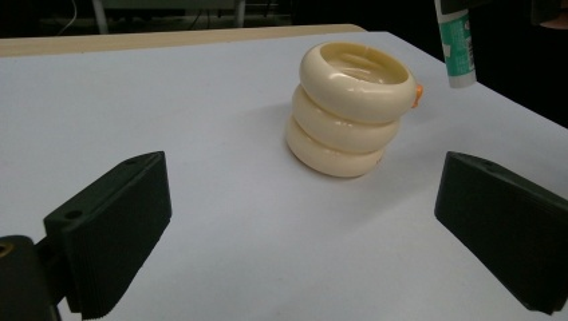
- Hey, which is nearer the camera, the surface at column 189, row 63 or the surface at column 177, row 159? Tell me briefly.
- The surface at column 177, row 159 is closer to the camera.
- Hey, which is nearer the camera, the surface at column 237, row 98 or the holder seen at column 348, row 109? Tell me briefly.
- The holder seen at column 348, row 109 is closer to the camera.
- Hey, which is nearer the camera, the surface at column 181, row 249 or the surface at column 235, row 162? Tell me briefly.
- The surface at column 181, row 249 is closer to the camera.
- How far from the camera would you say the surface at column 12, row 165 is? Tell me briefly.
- 22.8 centimeters, roughly.
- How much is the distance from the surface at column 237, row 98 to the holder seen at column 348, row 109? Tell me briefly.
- 16.8 centimeters
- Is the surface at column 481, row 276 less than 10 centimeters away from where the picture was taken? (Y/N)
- N
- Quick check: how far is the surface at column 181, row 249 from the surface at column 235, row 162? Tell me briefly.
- It's about 9.7 centimeters.
